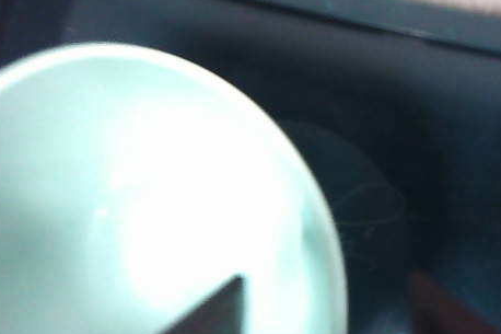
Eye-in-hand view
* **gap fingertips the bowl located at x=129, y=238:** 3.1 inches
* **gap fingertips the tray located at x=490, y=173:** 2.3 inches
